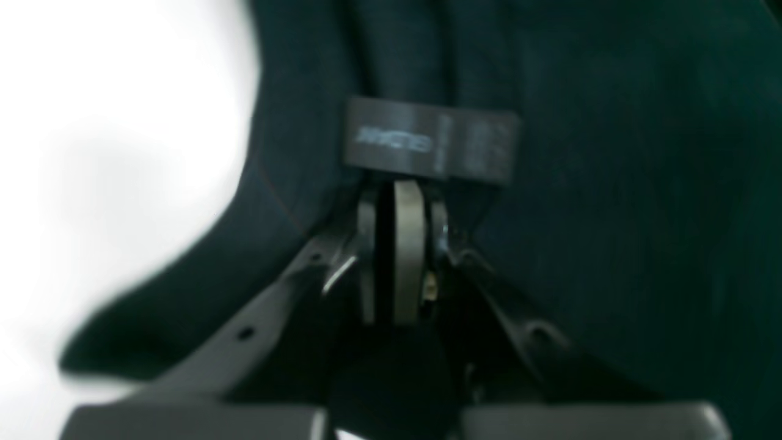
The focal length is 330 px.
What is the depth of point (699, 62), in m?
0.116
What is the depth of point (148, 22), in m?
0.116
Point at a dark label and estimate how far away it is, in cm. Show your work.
Location: (427, 141)
Endpoints: (428, 176), (435, 106)
Span in the image = √((435 − 428)² + (176 − 106)²) = 70 px
Physical span ≈ 2.4 cm
Depth = focal length × physical span / span in the image = 330 × 2.4 / 70 = 11.3 cm
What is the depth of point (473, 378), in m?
0.074
